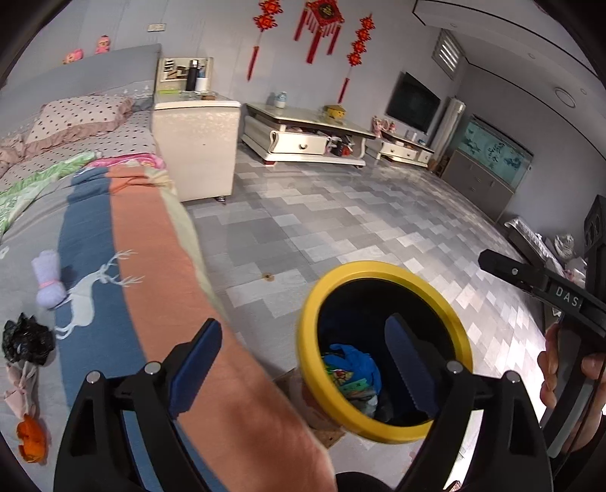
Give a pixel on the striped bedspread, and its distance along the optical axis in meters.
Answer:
(125, 235), 0.295 meters

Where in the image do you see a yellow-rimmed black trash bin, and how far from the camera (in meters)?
(314, 382), 0.207 meters

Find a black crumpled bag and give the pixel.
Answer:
(27, 341)

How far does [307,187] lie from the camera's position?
1.753 meters

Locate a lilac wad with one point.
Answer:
[48, 282]

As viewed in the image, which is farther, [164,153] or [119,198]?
[164,153]

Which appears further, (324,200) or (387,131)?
(387,131)

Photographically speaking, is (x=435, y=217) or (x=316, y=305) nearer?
(x=316, y=305)

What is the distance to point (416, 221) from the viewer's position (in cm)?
190.1

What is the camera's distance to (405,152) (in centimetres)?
338.7

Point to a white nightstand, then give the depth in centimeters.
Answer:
(197, 148), 98.7 centimeters

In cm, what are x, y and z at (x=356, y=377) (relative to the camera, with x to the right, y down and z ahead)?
(10.4, 23.5, 40.8)

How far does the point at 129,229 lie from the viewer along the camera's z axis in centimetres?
30.6

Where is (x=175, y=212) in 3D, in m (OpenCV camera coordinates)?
(-0.240, -0.086, 0.386)

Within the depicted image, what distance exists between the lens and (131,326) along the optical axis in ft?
0.675

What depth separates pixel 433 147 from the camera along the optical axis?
3967mm

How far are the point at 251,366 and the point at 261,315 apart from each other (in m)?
0.631

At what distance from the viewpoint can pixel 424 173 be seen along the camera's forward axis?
377.3 cm

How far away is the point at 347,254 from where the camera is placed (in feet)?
4.149

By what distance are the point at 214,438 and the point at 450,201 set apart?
3.781 meters

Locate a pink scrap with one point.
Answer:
[19,382]

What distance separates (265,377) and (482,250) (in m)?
2.753

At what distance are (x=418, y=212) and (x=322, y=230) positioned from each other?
1.284 meters
